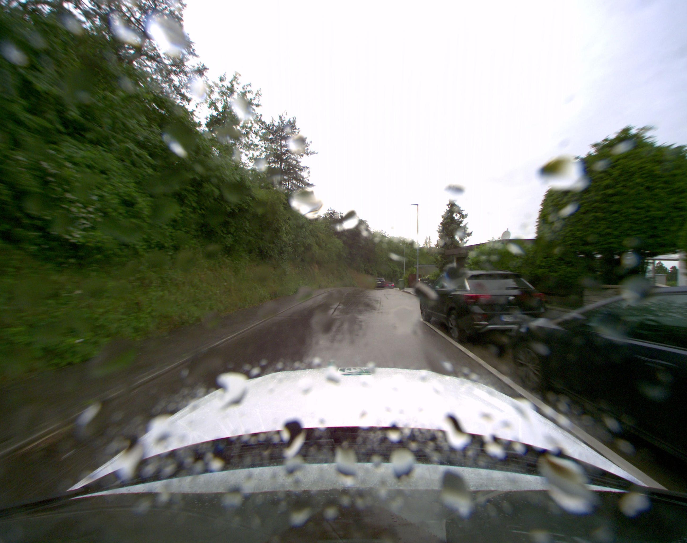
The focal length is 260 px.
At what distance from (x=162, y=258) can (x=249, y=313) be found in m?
3.22

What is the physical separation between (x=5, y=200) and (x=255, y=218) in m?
9.37

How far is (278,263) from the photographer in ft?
58.8

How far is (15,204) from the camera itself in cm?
427

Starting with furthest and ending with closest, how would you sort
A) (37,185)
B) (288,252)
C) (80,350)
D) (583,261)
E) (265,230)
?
(288,252)
(265,230)
(583,261)
(37,185)
(80,350)

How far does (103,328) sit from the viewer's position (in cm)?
481

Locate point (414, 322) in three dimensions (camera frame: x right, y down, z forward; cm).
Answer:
(199, 158, 780)

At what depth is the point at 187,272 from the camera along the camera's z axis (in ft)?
26.2

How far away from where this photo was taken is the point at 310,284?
23.9 metres

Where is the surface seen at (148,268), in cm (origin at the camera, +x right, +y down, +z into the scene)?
(-497, -5, 637)

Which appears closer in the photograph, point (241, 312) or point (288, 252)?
point (241, 312)

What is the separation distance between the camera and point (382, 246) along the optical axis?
73721 millimetres

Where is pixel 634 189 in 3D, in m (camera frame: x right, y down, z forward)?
(6.89, -1.92, 6.19)

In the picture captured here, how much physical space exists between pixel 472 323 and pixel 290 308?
760 centimetres

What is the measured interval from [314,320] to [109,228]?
5472 mm

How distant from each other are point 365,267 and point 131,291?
6106cm

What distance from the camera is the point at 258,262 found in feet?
47.1

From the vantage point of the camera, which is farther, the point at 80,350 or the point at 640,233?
the point at 640,233

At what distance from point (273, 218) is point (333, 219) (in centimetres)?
4018

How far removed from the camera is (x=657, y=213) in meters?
5.43

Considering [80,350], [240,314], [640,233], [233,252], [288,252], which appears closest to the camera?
[80,350]

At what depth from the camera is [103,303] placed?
16.4ft
